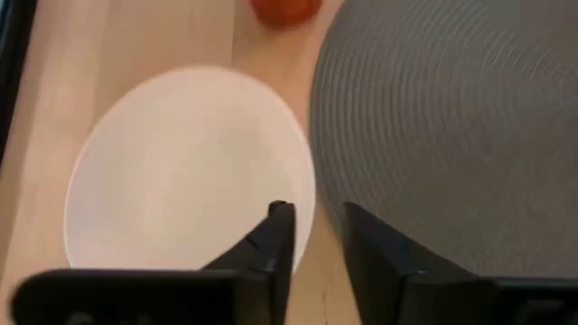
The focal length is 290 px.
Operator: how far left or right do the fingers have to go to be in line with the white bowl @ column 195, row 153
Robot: left by 0.086 m
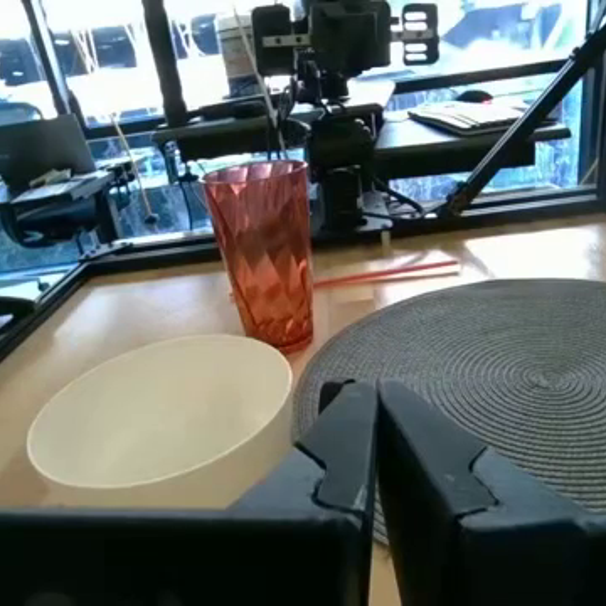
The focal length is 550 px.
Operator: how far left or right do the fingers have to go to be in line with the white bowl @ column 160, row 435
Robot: left by 0.131 m
